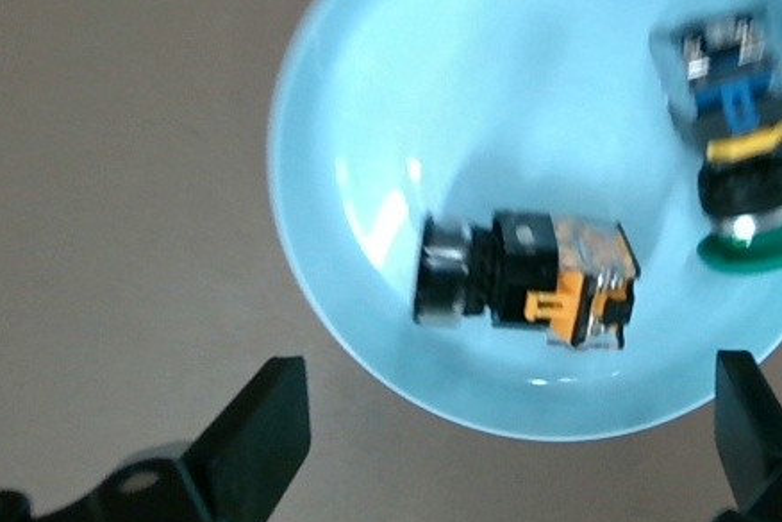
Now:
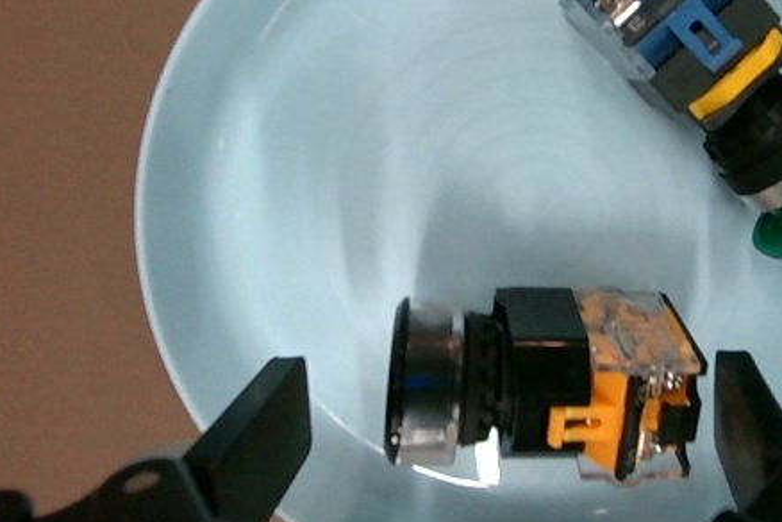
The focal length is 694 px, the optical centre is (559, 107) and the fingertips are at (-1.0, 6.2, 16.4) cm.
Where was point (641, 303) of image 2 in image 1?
[602, 229]
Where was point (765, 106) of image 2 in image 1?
[752, 168]
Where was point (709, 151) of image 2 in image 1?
[700, 177]
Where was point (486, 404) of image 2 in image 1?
[483, 287]
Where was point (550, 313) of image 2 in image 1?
[533, 230]
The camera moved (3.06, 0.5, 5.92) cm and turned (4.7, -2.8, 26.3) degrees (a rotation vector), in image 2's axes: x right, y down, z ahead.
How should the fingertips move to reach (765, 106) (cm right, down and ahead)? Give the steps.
In image 1: (752, 168)
Lens distortion: small
With the camera's turn undone = (752, 168) rotated by (-4.7, 2.8, -26.3) degrees = (809, 123)
Shift in x = 809 − 765 = 44 px
Pixels from centre = 809 − 559 = 250 px
Depth = (focal length × move right − pixels from centre × move ahead) / shift = (694 × 3.06 − 250 × 5.92) / 44 = (2123.64 − 1480) / 44 = 643.64 / 44 = 14.6 cm
Right of the camera = (x − centre x) × depth / focal length = (765 − 559) × 14.6 / 694 = 4.3 cm
Down from the camera = (y − centre y) × depth / focal length = (106 − 107) × 14.6 / 694 = 0.0 cm
Offset = (right, down, depth) − fingertips = (4.3, 0.0, 14.6) − (-1.0, 6.2, 16.4) = (5.3, -6.2, -1.8) cm
Between the fingers? no
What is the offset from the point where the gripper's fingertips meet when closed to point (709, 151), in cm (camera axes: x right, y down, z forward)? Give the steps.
In image 1: (700, 177)
Lens distortion: small
With the camera's turn undone = (700, 177) rotated by (-4.7, 2.8, -26.3) degrees = (766, 155)
Shift in x = 766 − 709 = 57 px
Pixels from centre = 766 − 559 = 207 px
Depth = (focal length × move right − pixels from centre × move ahead) / shift = (694 × 3.06 − 207 × 5.92) / 57 = (2123.64 − 1225.44) / 57 = 898.2 / 57 = 15.8 cm
Right of the camera = (x − centre x) × depth / focal length = (709 − 559) × 15.8 / 694 = 3.4 cm
Down from the camera = (y − centre y) × depth / focal length = (151 − 107) × 15.8 / 694 = 1.0 cm
Offset = (right, down, depth) − fingertips = (3.4, 1.0, 15.8) − (-1.0, 6.2, 16.4) = (4.4, -5.2, -0.6) cm
Between the fingers? no
